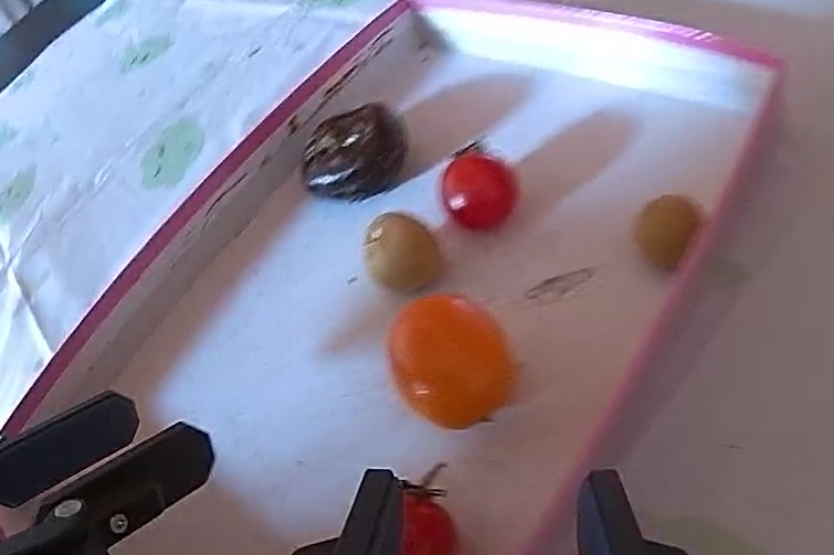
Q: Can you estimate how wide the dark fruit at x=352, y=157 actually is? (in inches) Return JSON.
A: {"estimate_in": 1.8}
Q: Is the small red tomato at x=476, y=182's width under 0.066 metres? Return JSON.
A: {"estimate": true}
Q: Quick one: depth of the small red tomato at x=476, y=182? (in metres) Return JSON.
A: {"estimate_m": 0.231}
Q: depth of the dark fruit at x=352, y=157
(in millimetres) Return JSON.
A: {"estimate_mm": 253}
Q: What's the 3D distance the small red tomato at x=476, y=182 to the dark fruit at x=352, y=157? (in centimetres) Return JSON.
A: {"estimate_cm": 5.5}
